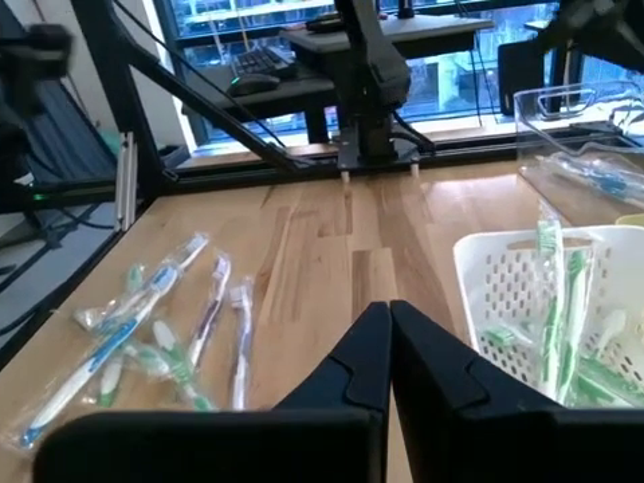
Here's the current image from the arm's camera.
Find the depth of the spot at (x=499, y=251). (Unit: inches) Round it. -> I'd estimate 13 inches.
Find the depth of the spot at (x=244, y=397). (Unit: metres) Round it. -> The spot at (x=244, y=397) sits about 0.33 metres away.
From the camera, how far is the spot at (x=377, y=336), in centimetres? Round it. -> 8 centimetres from the camera.
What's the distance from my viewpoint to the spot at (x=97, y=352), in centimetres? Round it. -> The depth is 37 centimetres.
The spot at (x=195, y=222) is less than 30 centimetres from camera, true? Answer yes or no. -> No.
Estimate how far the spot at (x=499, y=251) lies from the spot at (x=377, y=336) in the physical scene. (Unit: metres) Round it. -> 0.27 metres or so.
